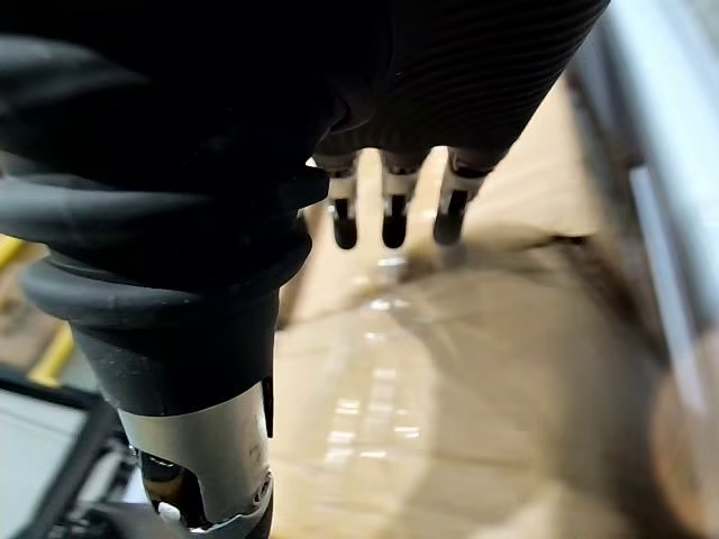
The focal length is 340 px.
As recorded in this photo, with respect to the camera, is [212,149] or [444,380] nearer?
[212,149]

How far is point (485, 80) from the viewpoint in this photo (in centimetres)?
6.8

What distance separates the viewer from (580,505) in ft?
0.337

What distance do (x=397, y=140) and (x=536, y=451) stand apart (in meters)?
0.109

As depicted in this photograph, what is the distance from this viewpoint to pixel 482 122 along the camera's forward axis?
0.082m

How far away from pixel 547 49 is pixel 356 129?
0.043 m

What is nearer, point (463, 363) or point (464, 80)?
point (464, 80)

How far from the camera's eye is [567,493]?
0.346 feet

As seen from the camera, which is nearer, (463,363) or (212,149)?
(212,149)

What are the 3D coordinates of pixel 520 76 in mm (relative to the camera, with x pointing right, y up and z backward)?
(33, 41, -67)

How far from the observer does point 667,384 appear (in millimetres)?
105

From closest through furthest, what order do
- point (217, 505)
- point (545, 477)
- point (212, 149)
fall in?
point (212, 149), point (217, 505), point (545, 477)

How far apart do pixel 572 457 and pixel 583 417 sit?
0.044 feet

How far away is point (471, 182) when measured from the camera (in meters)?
0.122

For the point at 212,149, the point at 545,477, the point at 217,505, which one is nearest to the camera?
the point at 212,149

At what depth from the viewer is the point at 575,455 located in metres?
0.109

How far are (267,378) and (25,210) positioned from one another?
0.049m

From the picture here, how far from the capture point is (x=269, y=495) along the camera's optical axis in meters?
0.093

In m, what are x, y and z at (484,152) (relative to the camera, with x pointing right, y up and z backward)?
(0.038, 0.038, -0.099)

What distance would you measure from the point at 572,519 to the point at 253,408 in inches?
3.97

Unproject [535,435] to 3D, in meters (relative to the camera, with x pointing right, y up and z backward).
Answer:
(0.062, -0.051, -0.117)

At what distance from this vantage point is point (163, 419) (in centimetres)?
6.3
